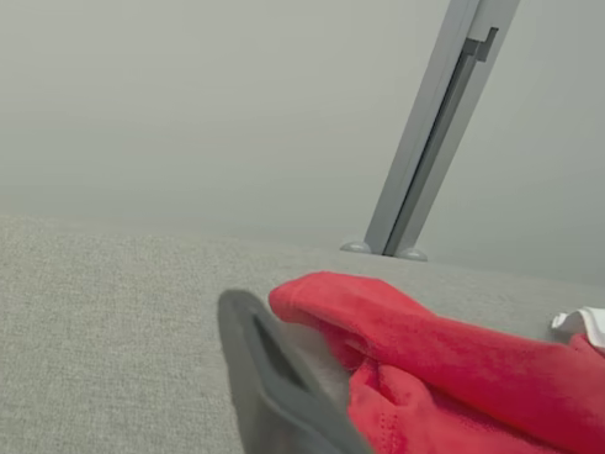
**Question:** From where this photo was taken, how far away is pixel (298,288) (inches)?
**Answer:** approximately 12.6in

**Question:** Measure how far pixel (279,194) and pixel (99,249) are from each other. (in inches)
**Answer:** approximately 15.3in

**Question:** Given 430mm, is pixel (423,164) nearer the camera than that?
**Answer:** no

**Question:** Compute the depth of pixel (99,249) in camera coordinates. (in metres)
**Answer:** approximately 0.383m

